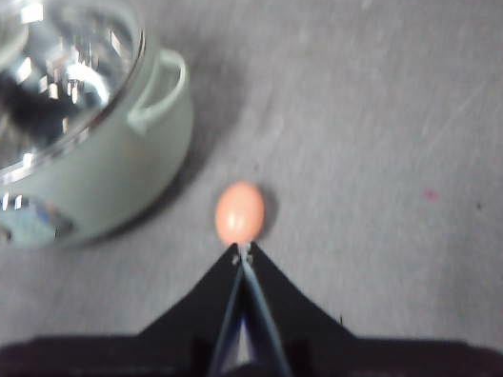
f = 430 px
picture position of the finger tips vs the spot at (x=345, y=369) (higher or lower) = higher
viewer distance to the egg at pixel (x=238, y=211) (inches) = 14.4
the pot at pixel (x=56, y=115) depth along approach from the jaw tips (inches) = 14.5
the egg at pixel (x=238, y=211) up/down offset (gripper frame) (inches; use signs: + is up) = -3.6
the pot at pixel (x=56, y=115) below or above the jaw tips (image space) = above
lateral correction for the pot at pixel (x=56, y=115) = left
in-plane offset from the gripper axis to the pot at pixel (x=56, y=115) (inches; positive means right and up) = -8.4, -1.9
